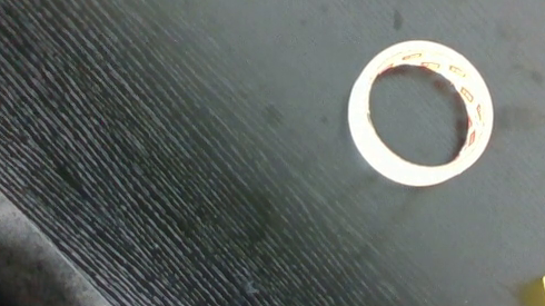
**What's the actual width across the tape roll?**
Approx. 9.8 centimetres

